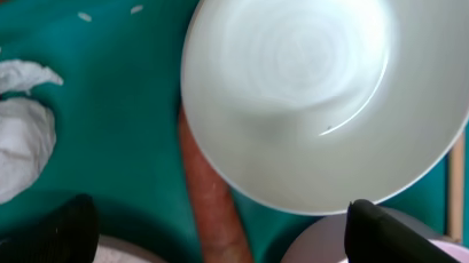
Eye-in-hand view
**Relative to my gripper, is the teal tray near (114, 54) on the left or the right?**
Left.

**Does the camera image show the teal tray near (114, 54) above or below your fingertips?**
Above.

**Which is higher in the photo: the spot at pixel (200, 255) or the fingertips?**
The fingertips.

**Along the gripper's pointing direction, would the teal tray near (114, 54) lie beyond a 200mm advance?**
Nope.

